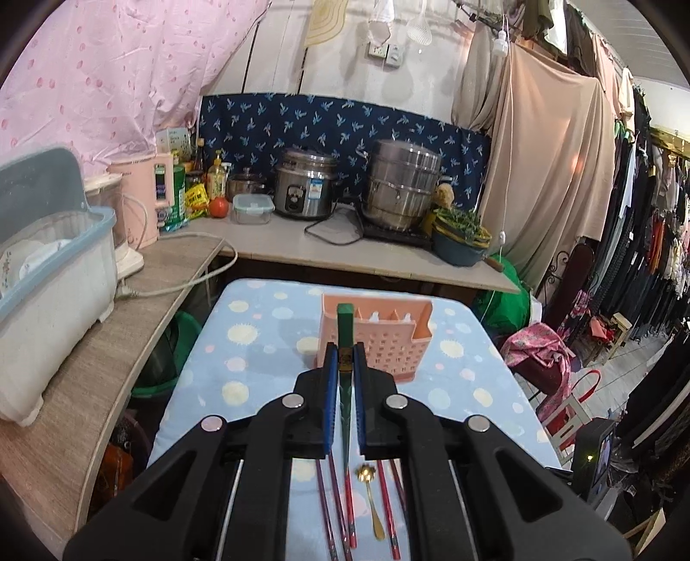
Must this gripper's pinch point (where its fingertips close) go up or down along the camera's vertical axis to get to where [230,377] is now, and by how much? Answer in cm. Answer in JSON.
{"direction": "down", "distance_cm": 12.9}

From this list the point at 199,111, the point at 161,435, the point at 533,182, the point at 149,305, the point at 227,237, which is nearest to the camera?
the point at 161,435

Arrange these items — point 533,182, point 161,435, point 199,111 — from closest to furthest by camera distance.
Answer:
point 161,435 → point 199,111 → point 533,182

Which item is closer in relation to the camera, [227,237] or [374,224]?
[227,237]

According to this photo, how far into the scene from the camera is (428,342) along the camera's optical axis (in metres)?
0.414

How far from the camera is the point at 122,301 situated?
382 millimetres

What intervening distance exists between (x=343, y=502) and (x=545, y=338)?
1.189m

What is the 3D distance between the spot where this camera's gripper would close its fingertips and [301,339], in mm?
404

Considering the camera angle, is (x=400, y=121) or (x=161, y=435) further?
(x=400, y=121)

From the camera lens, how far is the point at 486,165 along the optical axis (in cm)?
111.2

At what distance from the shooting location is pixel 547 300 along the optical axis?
121.4 cm

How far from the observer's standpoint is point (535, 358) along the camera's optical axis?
3.083 ft

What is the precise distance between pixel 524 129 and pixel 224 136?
1451 millimetres

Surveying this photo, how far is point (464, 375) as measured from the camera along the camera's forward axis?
0.483 metres

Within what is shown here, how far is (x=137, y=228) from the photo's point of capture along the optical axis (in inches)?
20.87

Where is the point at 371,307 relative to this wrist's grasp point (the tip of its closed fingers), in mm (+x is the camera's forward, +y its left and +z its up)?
(303, -44, -10)

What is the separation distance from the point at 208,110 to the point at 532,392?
7.627ft

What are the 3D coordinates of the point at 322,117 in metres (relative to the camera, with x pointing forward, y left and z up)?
(1.026, 0.100, 0.728)

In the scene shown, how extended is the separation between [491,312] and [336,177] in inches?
34.26

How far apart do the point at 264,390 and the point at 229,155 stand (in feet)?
3.754

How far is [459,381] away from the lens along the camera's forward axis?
0.467 metres

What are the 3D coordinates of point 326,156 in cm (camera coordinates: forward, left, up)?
(91.4, 7.1, 46.3)

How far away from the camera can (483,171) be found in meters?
1.121

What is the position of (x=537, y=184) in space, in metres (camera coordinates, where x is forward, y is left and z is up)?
(1.045, -1.002, 0.496)

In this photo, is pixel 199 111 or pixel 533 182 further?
pixel 533 182

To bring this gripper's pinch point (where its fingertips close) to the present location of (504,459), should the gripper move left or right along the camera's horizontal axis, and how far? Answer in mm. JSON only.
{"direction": "right", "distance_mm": 41}

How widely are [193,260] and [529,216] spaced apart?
1.526 m
